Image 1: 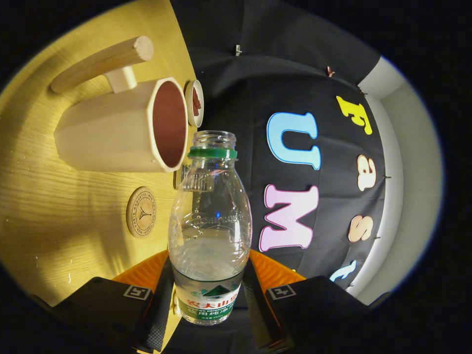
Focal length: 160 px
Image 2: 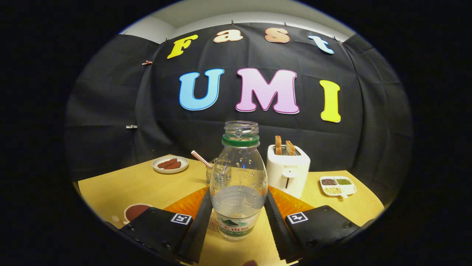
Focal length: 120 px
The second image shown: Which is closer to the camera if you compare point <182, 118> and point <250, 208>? Point <250, 208>.
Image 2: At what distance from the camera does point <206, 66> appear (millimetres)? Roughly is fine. 641 millimetres.
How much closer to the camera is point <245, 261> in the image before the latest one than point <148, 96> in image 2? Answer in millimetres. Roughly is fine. 678 millimetres.
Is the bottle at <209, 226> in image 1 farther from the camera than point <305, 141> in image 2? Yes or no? No.
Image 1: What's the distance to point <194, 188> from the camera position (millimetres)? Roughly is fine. 95 millimetres.
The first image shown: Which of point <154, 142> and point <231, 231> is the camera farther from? Point <231, 231>.
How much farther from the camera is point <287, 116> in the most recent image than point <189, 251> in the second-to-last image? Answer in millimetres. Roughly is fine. 500 millimetres.
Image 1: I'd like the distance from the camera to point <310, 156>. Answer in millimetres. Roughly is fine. 737 millimetres.
